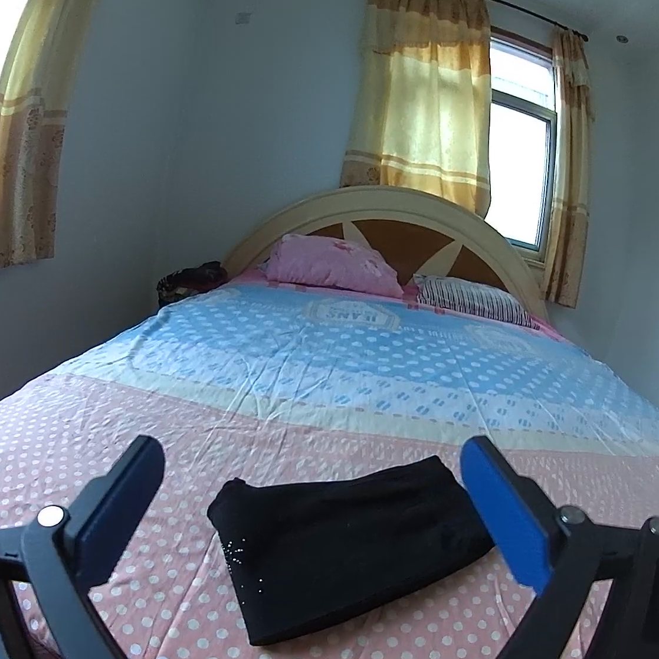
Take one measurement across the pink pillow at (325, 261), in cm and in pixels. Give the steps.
Real size ≈ 56.5 cm
Opposite edges: (271, 254), (395, 272)
Apparent size = √((395 - 271)² + (272 - 254)²) = 125 px
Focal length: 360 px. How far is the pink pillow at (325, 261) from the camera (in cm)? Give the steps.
Distance from the camera = focal length · real size / apparent size = 360 · 56.5 / 125 = 162.7 cm
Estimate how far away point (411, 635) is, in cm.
21.5
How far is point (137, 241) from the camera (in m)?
1.781
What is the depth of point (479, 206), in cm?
177.5
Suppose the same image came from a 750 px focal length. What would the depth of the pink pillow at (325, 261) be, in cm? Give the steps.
Distance from the camera = focal length · real size / apparent size = 750 · 56.5 / 125 = 339.0 cm
